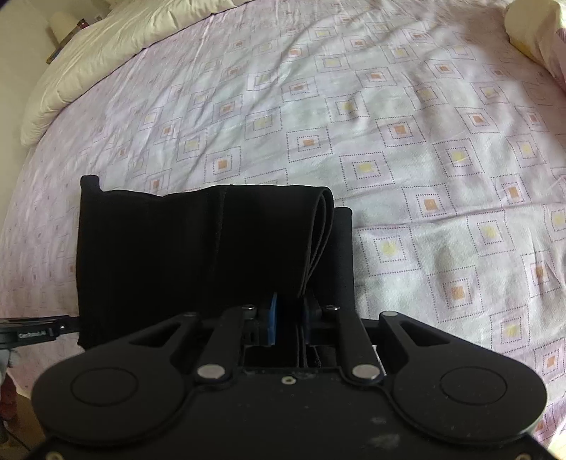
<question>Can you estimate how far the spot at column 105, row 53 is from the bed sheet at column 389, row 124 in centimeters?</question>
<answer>71.4</answer>
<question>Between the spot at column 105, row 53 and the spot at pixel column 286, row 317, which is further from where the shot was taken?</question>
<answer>spot at column 105, row 53</answer>
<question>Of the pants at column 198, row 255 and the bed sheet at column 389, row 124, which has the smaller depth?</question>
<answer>pants</answer>
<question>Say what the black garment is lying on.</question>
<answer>The black garment is lying on a bed covered with a patterned sheet.</answer>
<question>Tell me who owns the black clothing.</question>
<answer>I can't tell who owns the black clothing from this photo.</answer>
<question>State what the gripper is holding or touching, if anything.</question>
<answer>The gripper's fingers are over the folded black fabric, but I can't tell for sure whether they are touching or holding it.</answer>
